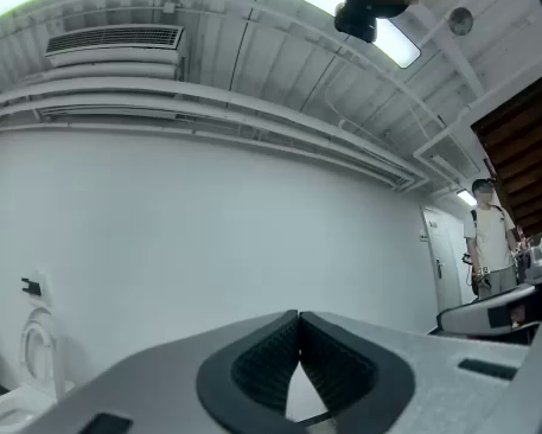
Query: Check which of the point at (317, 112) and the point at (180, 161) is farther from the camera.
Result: The point at (317, 112)
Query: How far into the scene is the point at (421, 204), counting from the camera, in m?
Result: About 2.79 m
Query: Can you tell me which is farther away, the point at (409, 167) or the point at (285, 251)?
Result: The point at (409, 167)
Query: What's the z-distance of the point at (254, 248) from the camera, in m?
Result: About 1.47 m
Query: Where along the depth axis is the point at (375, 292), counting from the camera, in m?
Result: About 1.67 m
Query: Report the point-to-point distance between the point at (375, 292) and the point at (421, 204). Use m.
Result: About 2.40 m
